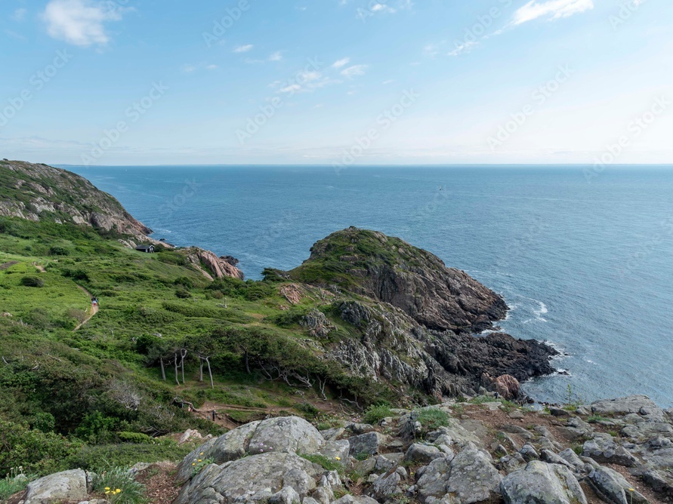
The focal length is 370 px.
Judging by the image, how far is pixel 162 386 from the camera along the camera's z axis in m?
26.1

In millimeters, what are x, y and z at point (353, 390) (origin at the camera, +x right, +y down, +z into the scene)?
(1396, 12051, 32056)

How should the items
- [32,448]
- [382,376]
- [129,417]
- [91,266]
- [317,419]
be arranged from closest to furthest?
[32,448] < [129,417] < [317,419] < [382,376] < [91,266]

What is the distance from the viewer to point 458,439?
13.1 m

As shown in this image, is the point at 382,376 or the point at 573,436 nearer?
the point at 573,436

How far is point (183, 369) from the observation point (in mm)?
29728

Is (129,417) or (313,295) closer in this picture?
(129,417)

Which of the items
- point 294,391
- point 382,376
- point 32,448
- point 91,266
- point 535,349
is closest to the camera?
point 32,448

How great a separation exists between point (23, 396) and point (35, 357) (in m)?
3.65

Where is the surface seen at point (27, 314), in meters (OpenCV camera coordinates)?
(-25.95, 5.28, 30.07)

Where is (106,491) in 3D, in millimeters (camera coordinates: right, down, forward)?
(-5771, 6032, 9057)

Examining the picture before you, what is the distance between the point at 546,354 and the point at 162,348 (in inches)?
2220

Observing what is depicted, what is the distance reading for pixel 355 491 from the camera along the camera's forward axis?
33.2 ft

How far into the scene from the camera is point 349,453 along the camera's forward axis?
12451mm

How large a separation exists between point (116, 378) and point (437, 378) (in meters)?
37.6

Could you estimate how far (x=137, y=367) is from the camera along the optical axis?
2803 cm

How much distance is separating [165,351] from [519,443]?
85.0ft

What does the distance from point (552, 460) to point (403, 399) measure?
86.4 ft

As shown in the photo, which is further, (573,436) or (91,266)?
(91,266)

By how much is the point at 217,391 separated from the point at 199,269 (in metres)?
46.8

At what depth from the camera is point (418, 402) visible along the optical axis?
40.5m

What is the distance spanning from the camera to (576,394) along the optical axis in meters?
49.8

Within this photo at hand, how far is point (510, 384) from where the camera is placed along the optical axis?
52534mm
